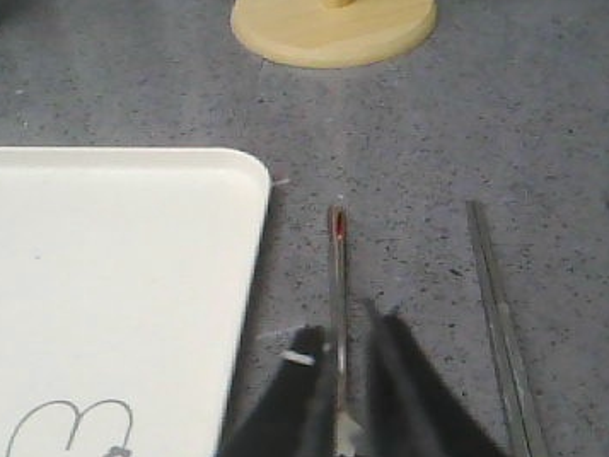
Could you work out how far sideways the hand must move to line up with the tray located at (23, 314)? Left: 15.0 centimeters.
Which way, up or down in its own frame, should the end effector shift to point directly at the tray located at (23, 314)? Down.
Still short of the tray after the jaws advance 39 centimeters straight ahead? Nope.
